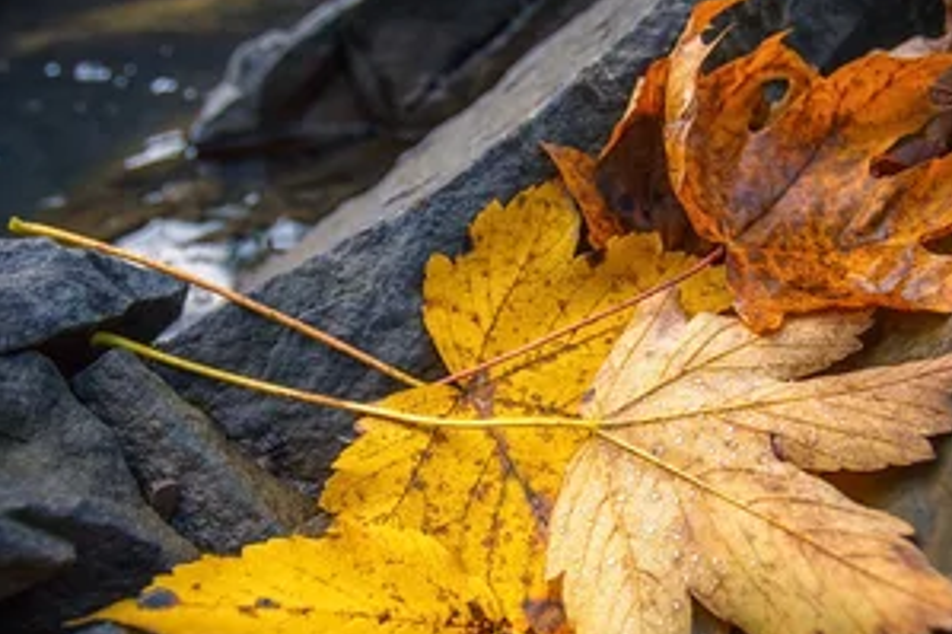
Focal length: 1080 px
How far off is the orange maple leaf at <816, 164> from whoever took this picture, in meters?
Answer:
Maybe 0.249 m.
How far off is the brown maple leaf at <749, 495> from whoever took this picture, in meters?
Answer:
Maybe 0.194 m.
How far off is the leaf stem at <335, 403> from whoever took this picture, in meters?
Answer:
Maybe 0.234 m.
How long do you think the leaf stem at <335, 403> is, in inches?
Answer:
Best guess, 4.4 in.
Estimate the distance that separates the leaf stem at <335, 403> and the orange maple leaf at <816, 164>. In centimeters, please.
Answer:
It's about 12.1 cm.
